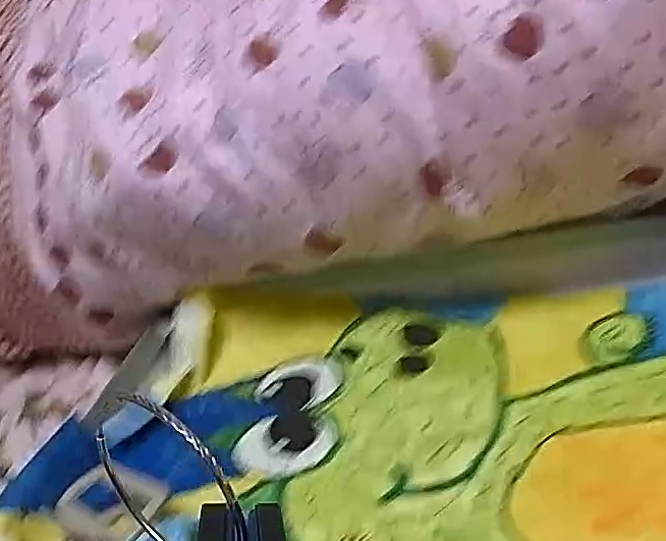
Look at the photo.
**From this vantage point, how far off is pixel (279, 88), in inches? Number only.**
11.0

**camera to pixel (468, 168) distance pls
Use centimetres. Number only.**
26.0

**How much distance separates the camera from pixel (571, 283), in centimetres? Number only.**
32.3

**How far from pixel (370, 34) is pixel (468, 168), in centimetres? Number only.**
7.2

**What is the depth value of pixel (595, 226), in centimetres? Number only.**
31.2

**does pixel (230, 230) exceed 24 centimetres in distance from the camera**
yes

